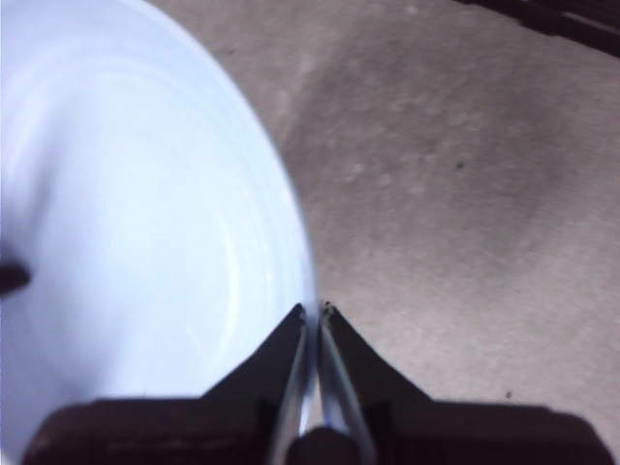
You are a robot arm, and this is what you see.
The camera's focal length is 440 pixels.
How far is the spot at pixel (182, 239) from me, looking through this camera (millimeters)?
155mm
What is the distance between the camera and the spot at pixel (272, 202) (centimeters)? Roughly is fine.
14cm
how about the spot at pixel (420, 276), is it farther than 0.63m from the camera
No
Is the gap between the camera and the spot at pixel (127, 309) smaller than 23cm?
Yes
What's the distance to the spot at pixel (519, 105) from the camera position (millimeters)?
303mm
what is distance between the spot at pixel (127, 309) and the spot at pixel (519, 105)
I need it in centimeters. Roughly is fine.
28cm
